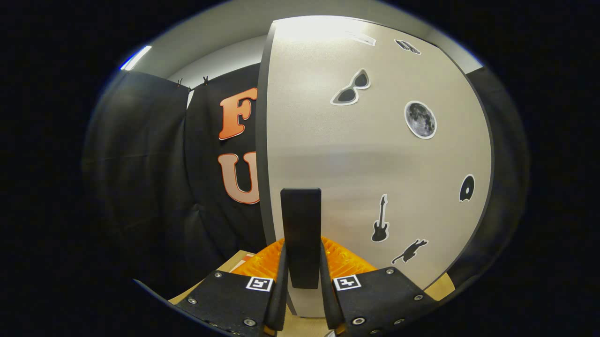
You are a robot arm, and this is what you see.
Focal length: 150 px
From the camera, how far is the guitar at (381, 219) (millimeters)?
Looking through the camera, the guitar at (381, 219) is about 138mm away.
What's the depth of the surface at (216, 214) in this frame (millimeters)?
The surface at (216, 214) is at a depth of 730mm.
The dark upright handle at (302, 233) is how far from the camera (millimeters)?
The dark upright handle at (302, 233) lies at roughly 116mm from the camera.
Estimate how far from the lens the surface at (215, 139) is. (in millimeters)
In camera coordinates, the surface at (215, 139) has a depth of 722mm.
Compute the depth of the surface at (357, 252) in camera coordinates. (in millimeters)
The surface at (357, 252) is at a depth of 143mm.
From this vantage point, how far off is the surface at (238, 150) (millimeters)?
The surface at (238, 150) has a depth from the camera of 696mm.
